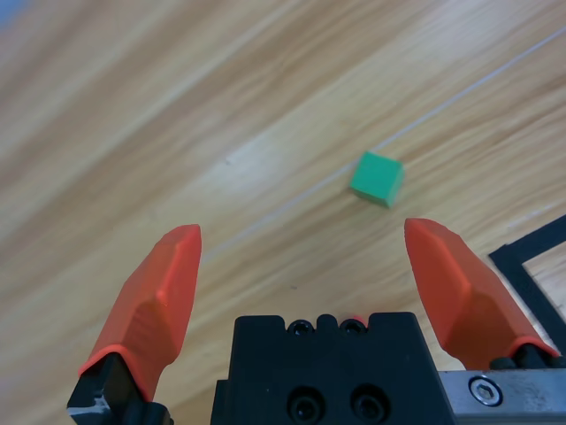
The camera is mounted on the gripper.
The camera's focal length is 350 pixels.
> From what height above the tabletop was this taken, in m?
It's 0.380 m up.
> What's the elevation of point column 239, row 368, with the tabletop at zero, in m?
It's 0.313 m up.
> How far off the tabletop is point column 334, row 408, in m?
Its height is 0.313 m.
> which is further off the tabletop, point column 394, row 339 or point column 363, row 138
It's point column 394, row 339.
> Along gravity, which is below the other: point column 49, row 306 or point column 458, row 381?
Point column 49, row 306 is lower.
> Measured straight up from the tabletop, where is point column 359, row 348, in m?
Its height is 0.301 m.
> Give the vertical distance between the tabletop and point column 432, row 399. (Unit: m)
It's 0.306 m up.
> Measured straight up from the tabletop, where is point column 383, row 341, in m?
Its height is 0.298 m.
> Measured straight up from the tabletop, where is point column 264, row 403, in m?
Its height is 0.317 m.
